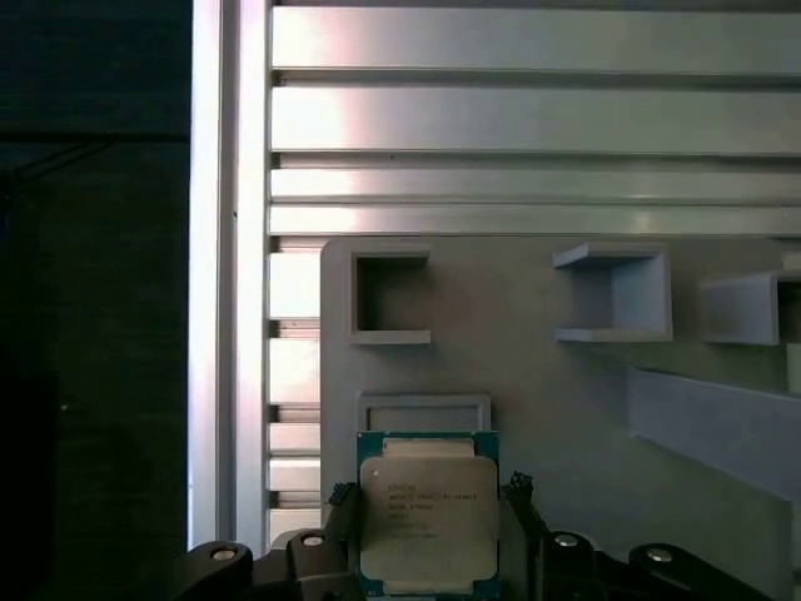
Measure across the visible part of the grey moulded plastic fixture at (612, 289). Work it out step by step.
True size ≈ 3.8 cm
Edge pixels: (611, 243), (614, 342)
Apparent size = sqrt((614 - 611)^2 + (342 - 243)^2) = 99 px
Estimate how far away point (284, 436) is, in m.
0.232
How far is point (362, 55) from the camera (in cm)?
23.7
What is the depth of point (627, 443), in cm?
22.8
